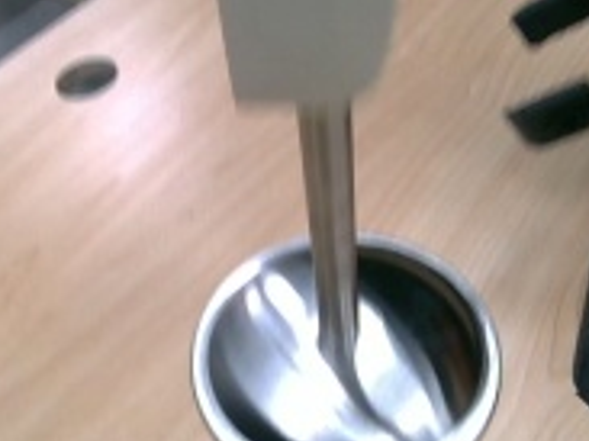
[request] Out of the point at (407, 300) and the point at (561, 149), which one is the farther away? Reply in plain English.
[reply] The point at (561, 149) is the farther one.
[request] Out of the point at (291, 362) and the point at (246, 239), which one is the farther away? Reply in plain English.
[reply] The point at (246, 239) is the farther one.
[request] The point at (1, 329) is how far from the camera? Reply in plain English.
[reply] 37.2 centimetres from the camera.
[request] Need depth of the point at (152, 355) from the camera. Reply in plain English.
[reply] I'd say 35.5 centimetres.
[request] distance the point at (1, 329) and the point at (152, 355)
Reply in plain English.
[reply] Around 9.2 centimetres.
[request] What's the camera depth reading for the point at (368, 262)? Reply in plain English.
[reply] Approximately 37.9 centimetres.
